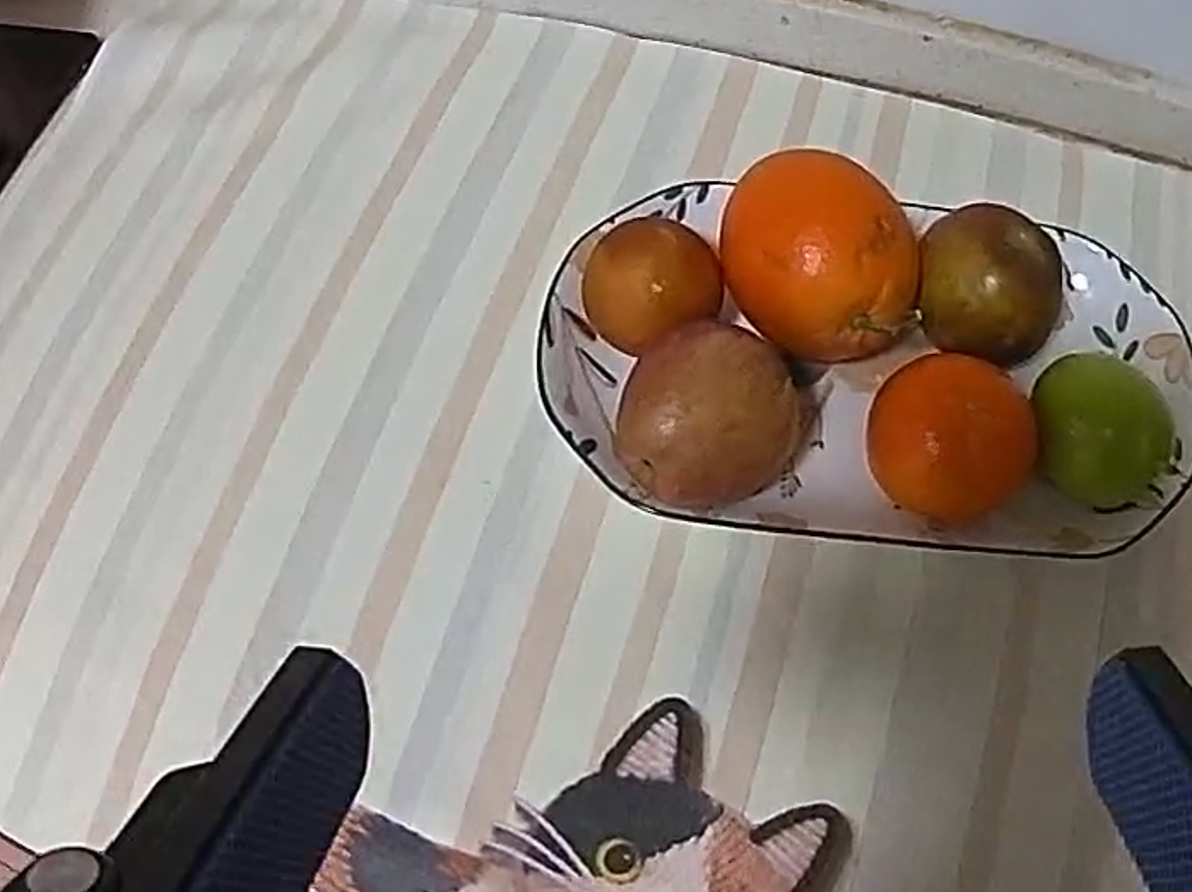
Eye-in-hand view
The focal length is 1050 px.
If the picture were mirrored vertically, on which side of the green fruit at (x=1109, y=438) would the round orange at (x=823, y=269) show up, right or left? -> left
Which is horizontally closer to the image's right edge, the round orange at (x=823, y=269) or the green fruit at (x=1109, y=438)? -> the green fruit
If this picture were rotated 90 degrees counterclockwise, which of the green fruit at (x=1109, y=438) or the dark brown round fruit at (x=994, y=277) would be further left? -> the dark brown round fruit
